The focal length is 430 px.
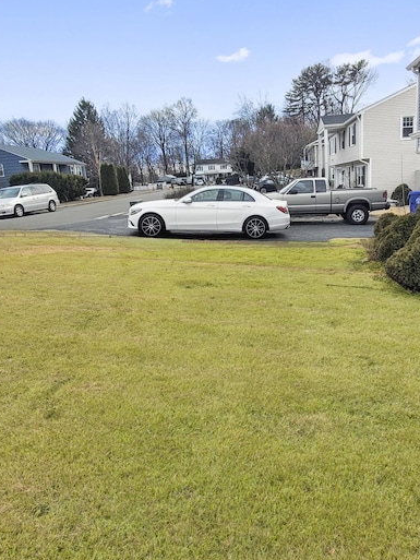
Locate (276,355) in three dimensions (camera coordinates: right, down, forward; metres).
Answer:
(0.62, 0.67, 3.95)

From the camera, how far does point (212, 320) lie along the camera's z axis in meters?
4.88

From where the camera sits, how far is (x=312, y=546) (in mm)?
1993

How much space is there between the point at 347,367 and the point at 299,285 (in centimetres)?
280

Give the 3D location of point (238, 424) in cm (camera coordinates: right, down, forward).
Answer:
(20, 93, 291)

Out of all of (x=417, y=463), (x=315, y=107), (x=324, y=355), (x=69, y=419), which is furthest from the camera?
(x=315, y=107)

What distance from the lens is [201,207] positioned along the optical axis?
1180 centimetres

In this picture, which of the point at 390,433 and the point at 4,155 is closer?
the point at 390,433

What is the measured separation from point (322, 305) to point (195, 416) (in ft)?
9.51

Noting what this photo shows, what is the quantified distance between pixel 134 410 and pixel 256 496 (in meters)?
1.12

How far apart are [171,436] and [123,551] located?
2.72 ft

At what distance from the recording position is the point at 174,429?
2881 millimetres

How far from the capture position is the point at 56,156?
47.8 meters

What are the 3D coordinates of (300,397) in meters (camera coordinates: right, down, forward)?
(0.68, 0.86, 3.20)

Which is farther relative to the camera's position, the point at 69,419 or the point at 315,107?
the point at 315,107

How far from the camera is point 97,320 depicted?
4.88 meters

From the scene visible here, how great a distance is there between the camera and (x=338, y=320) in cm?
482

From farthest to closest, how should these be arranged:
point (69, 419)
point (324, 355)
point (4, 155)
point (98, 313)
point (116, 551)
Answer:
point (4, 155) > point (98, 313) > point (324, 355) > point (69, 419) > point (116, 551)

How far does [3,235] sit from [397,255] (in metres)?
10.3

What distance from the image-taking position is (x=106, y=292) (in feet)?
19.6

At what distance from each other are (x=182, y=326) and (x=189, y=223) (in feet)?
24.8

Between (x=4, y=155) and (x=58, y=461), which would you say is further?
(x=4, y=155)

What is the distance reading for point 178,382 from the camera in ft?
11.4
